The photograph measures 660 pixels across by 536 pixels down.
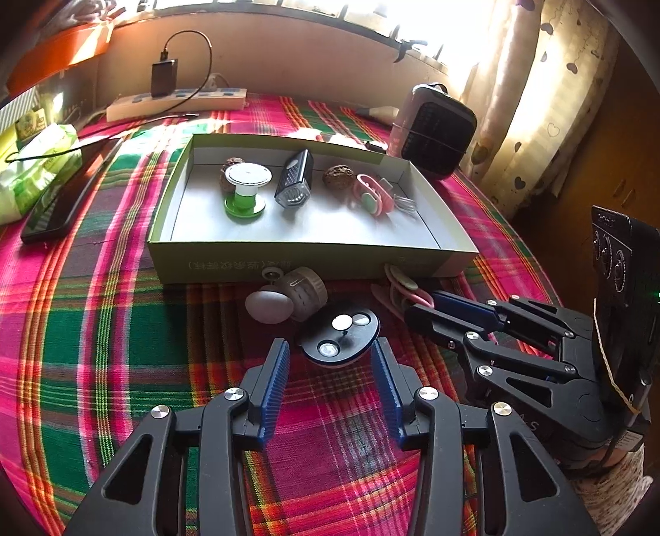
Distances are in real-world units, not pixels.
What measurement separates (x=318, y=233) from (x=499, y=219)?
36.5 centimetres

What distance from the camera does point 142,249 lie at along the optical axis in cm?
14.1

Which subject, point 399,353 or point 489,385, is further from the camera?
point 399,353

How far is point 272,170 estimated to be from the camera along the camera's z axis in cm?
23.0

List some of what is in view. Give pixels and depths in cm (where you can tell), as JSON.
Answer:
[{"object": "plaid-covered bench", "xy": [103, 330]}, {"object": "shallow green cardboard box", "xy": [289, 259], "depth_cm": 14.3}]

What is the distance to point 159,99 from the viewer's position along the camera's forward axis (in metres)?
0.260

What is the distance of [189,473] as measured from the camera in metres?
0.080

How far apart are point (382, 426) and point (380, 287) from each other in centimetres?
9.5

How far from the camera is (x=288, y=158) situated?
0.233 m

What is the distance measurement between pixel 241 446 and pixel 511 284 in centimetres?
31.9

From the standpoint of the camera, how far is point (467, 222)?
30.5 centimetres

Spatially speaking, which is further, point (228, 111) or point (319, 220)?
point (228, 111)

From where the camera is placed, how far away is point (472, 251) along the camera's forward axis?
0.188 meters

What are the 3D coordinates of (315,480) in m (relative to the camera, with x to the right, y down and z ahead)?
(-0.007, 0.099, 0.097)

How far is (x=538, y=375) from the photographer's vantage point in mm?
87

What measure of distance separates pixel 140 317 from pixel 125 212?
0.103 meters

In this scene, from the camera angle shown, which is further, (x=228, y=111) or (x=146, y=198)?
(x=228, y=111)

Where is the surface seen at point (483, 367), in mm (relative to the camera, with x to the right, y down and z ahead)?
(71, 40, 96)
